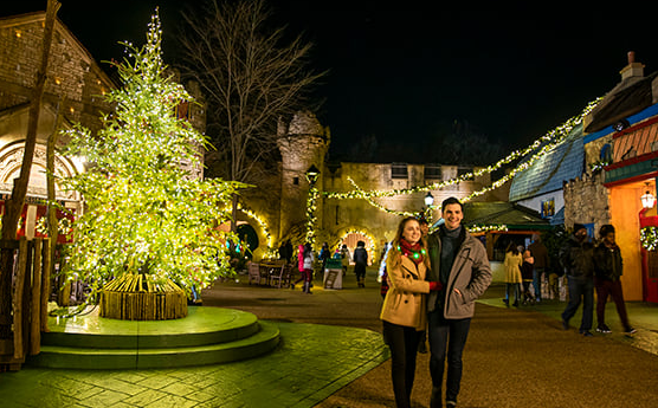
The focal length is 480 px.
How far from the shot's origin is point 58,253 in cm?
1035

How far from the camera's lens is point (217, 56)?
20588 millimetres

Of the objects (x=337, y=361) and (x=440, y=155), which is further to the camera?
(x=440, y=155)

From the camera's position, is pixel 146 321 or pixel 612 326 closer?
pixel 146 321

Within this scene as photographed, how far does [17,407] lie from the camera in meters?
3.72

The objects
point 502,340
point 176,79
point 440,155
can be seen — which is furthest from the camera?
point 440,155

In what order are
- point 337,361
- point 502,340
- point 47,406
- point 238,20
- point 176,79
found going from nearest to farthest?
1. point 47,406
2. point 337,361
3. point 502,340
4. point 176,79
5. point 238,20

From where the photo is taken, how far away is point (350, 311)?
10.6 meters

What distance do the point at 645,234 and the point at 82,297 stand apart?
43.2 feet

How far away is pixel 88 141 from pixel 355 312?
248 inches

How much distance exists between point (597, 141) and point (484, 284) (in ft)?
50.4

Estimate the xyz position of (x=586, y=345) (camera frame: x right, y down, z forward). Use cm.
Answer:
(375, 207, 708)

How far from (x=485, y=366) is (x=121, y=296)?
485 cm

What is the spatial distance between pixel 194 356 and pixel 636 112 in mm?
14700

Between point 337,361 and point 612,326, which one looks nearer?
point 337,361

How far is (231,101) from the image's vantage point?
71.6 feet

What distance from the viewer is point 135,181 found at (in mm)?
6886

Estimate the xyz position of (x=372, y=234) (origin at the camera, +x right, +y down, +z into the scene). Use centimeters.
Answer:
(301, 216, 3347)

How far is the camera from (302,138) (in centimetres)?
3077

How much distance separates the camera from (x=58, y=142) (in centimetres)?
1387

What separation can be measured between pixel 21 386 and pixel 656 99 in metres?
16.1

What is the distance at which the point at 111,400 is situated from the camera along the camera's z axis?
13.1ft

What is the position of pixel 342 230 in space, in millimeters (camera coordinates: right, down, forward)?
(929, 1820, 33271)
